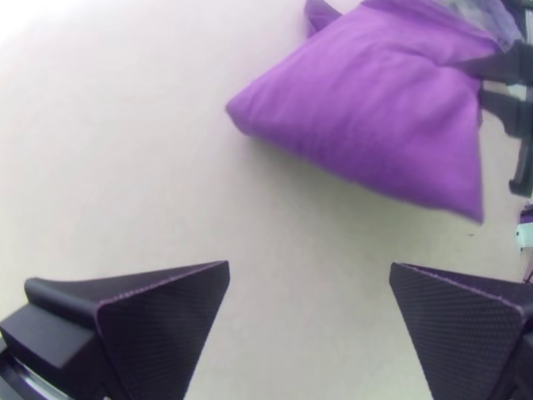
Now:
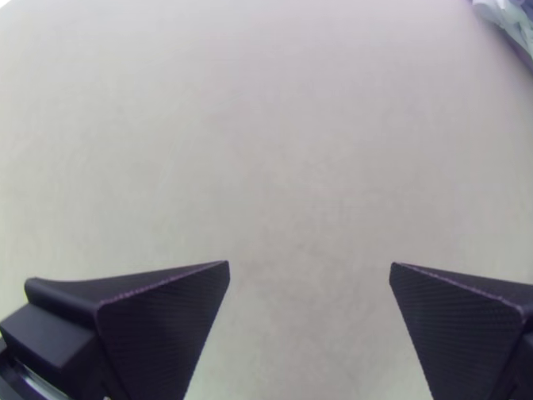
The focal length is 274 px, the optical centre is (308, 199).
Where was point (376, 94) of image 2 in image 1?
[254, 189]
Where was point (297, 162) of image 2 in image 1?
hidden
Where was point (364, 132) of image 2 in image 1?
[244, 245]
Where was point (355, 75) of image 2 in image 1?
[226, 175]
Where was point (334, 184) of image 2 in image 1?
[222, 312]
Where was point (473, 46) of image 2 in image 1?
hidden
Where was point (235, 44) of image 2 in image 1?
[92, 185]
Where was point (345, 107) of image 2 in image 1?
[218, 224]
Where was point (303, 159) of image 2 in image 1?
hidden
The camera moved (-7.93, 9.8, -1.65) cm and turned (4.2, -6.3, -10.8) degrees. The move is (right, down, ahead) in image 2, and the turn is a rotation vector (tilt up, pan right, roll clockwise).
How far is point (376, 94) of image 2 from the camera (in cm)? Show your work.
Same point in image 1: (254, 189)
Lens distortion: too large to triangulate
Depth ≈ 23.0 cm
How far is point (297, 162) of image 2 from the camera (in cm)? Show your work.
Same point in image 1: hidden, so can't triangulate
Depth ≈ 19.5 cm
